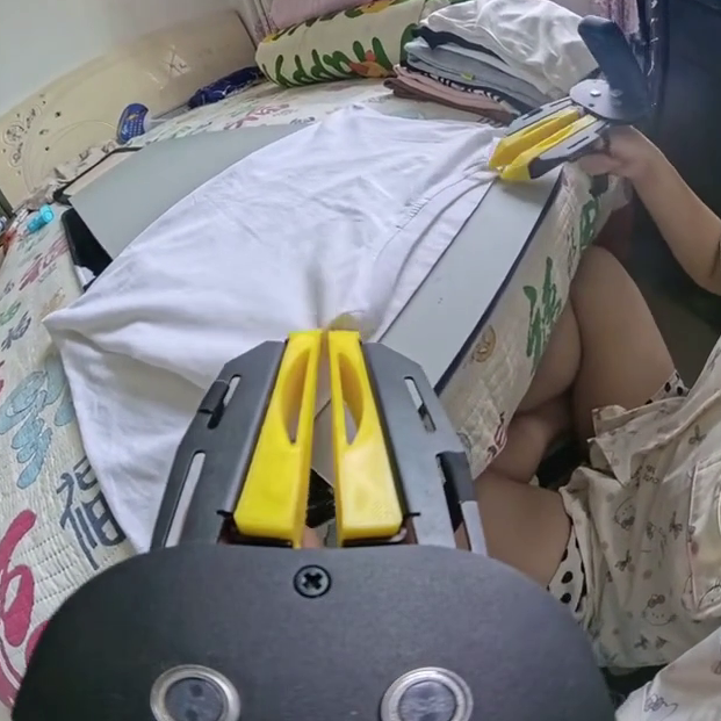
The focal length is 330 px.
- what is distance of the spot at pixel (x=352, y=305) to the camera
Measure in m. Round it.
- 0.44 meters
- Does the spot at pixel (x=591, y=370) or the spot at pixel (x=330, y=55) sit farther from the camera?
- The spot at pixel (x=330, y=55)
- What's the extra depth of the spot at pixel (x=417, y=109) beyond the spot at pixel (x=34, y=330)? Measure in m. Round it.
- 0.40 meters
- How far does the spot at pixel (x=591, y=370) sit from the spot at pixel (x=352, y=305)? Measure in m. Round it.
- 0.90 meters
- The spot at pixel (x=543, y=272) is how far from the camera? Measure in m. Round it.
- 0.58 meters
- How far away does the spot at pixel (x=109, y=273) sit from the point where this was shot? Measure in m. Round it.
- 0.62 meters
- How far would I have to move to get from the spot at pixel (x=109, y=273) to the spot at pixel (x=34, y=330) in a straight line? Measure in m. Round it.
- 0.36 meters
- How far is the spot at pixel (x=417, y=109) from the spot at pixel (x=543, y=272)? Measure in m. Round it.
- 0.93 meters
